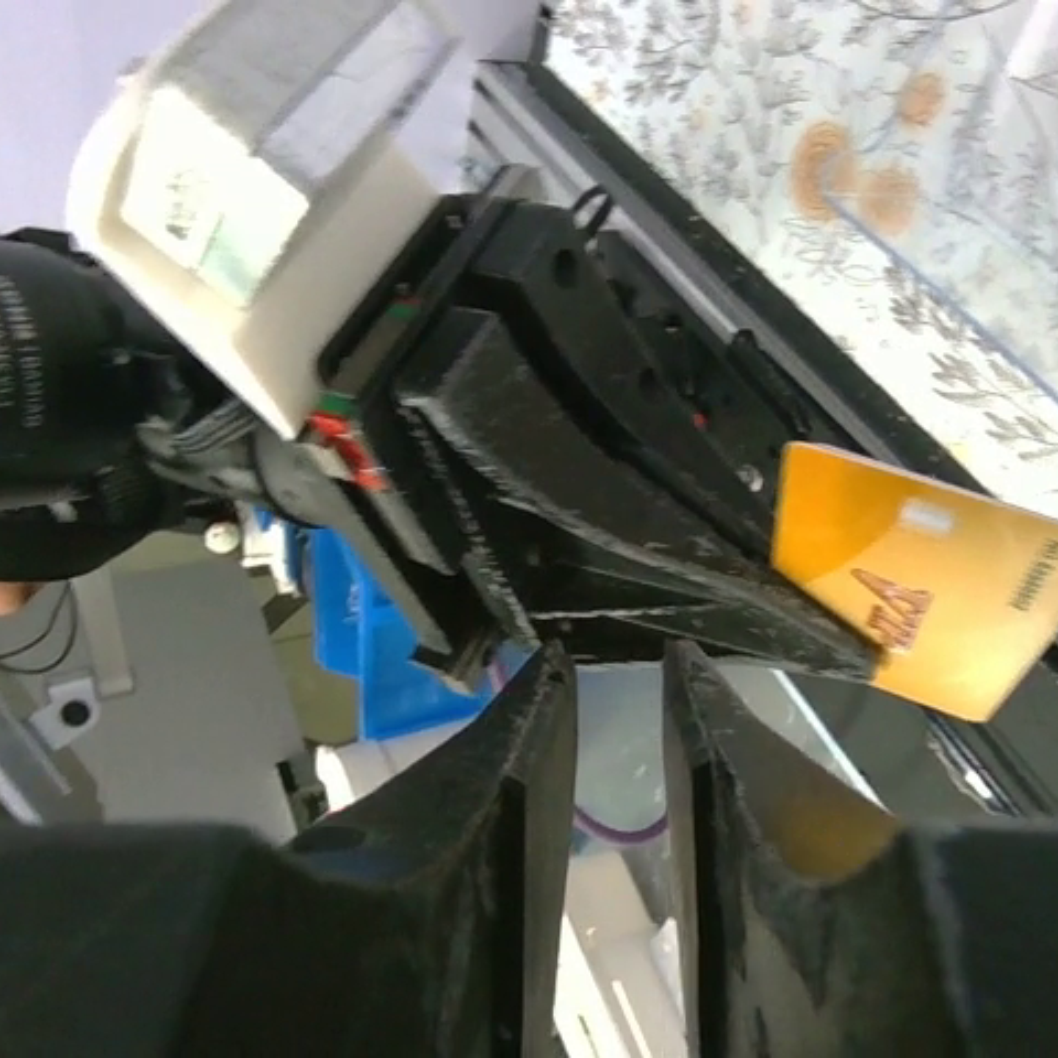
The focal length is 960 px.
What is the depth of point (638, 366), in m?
0.20
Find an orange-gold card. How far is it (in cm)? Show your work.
Pixel: (948, 571)
Endpoints: (774, 541), (1054, 634)
Size in pixels = √((1054 − 774)² + (634 − 541)²) = 295 px
Real size ≈ 5.6 cm
Distance = focal length × real size / size in pixels = 960 × 5.6 / 295 = 18.2 cm
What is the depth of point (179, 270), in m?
0.14
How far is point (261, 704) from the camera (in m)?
2.36
